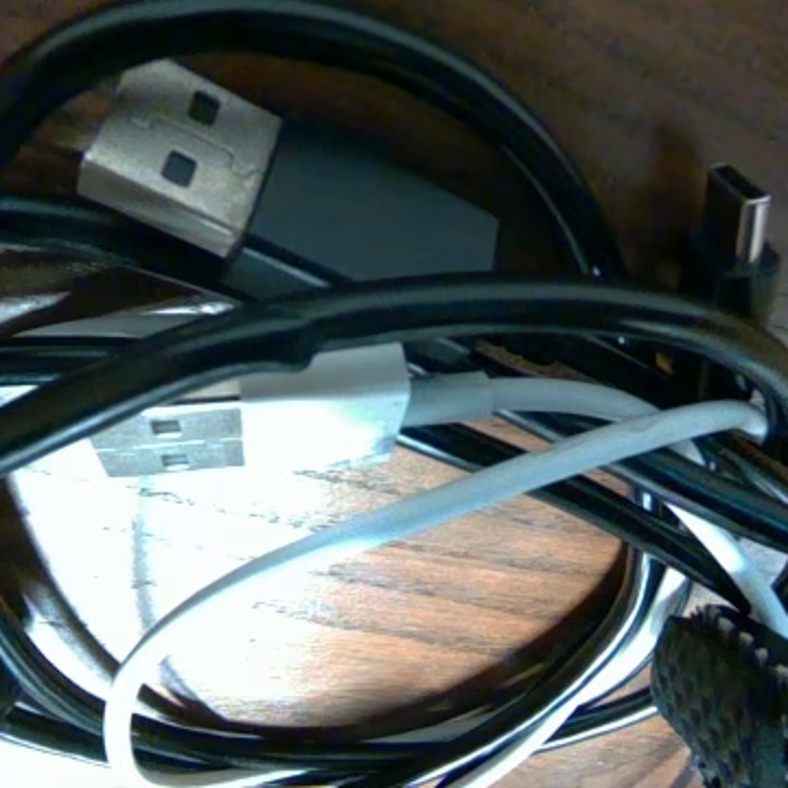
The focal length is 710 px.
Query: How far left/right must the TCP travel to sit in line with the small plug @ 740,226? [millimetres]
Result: 43 mm to the right
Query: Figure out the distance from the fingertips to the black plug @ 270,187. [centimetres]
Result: 6.1 cm
